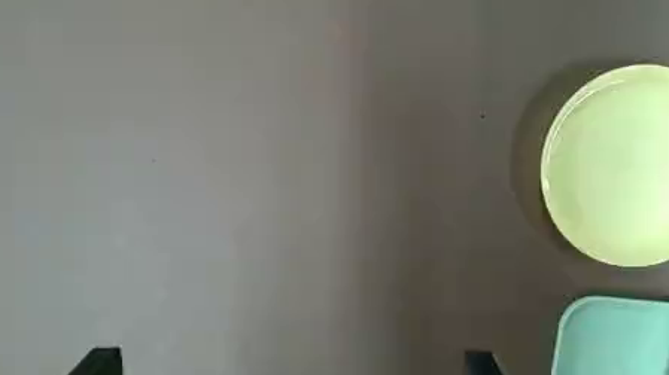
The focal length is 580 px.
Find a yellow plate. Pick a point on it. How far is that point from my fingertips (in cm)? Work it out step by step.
Where the fingertips would meet: at (296, 359), depth ≈ 15.6 cm
Yellow plate: at (641, 149), depth ≈ 53.4 cm
Ahead = object depth − fingertip depth = 53.4 − 15.6 = 37.8 cm
Right of the fingertips ≈ 30.0 cm
Down from the fingertips ≈ -7.2 cm
Straight-line distance = √(ahead² + right² + down²) = √(37.8² + 30.0² + (-7.2)²) = 48.8 cm
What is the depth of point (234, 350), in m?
0.54
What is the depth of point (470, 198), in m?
0.54
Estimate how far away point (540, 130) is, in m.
0.53
